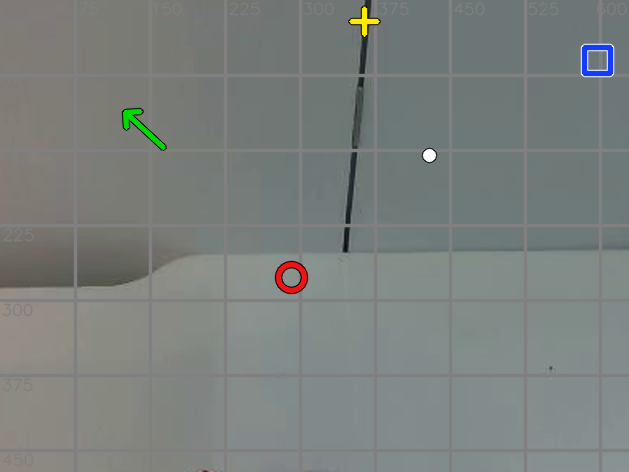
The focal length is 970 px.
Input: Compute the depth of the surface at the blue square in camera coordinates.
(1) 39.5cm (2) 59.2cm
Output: 2
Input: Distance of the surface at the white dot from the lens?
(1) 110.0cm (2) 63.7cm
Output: 2
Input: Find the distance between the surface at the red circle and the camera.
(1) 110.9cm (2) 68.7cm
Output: 2
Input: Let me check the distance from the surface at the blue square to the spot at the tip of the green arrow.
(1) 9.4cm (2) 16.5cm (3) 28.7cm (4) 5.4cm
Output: 3
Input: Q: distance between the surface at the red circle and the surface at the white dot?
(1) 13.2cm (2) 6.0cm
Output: 1
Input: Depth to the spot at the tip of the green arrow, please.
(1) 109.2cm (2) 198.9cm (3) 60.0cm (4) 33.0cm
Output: 3
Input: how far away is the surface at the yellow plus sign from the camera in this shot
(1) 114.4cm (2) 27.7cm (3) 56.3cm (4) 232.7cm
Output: 3
